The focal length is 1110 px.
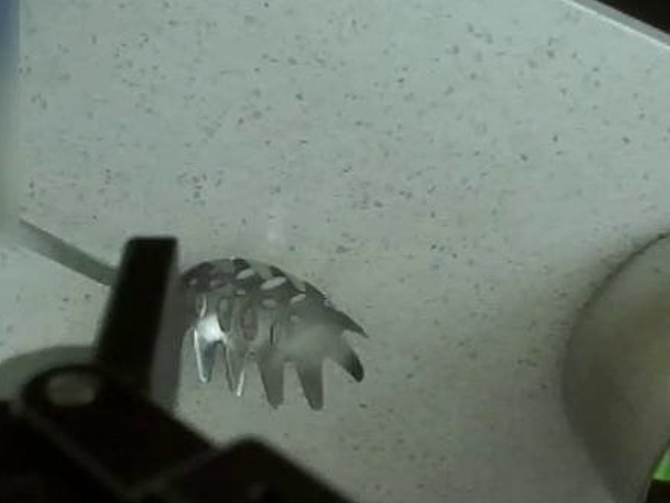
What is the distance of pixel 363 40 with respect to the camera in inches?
17.55

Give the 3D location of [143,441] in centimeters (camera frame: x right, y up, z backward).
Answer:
(-1.8, -1.8, -10.6)

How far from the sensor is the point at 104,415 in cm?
11.1

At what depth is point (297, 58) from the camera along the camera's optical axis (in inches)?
17.45

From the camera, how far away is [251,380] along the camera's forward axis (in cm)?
52.3

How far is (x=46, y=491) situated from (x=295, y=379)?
418mm

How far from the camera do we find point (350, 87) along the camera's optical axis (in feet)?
1.49

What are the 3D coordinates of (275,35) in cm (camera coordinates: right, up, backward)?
(-2.4, 8.6, -43.5)

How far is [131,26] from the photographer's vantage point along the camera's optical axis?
0.42 meters

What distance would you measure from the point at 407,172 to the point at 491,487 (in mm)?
198

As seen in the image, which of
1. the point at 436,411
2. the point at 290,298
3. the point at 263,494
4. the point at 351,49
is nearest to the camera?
the point at 263,494

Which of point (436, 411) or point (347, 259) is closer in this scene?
point (347, 259)

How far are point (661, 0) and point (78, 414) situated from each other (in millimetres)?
807

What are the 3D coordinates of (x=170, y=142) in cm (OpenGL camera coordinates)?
(-6.7, 4.5, -45.0)

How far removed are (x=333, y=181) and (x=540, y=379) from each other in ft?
0.53

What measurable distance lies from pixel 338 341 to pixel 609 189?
14.3 cm

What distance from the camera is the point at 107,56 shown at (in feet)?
1.39

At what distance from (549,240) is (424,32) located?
125mm

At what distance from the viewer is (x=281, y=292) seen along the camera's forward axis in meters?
0.48

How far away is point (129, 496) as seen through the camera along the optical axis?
9.5 cm

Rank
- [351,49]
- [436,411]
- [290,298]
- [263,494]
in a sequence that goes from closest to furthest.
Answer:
[263,494], [351,49], [290,298], [436,411]
